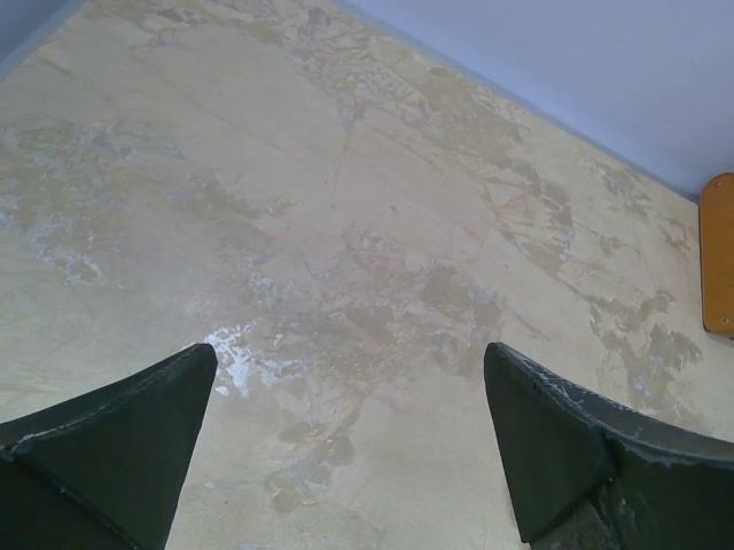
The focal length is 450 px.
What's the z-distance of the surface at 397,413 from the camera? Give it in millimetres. About 301 millimetres
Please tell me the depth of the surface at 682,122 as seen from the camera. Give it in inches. About 18.0 inches
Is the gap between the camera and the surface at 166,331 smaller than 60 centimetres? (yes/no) Yes
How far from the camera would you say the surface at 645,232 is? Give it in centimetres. About 45.0 centimetres
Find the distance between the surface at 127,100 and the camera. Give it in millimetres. About 321 millimetres
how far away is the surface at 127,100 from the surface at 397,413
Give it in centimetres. About 29.5 centimetres
